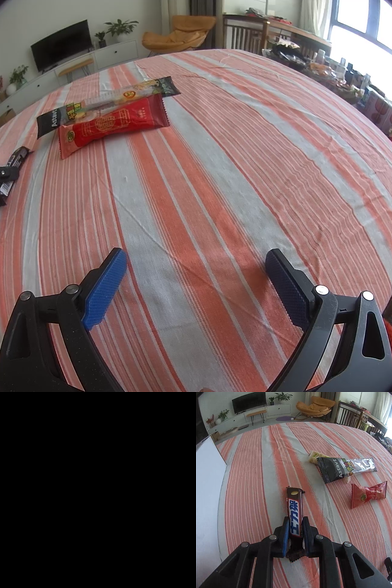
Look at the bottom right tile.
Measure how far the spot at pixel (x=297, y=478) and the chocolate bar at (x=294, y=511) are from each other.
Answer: 7.4 cm
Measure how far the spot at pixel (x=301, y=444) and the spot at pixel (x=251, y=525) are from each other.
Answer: 22.4 cm
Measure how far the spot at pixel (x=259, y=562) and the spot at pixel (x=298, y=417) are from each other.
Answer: 240.4 cm
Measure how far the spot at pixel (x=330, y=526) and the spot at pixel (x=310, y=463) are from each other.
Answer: 13.4 cm
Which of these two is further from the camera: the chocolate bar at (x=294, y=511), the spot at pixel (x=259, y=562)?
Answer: The chocolate bar at (x=294, y=511)
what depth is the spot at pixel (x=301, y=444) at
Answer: 23.2 cm
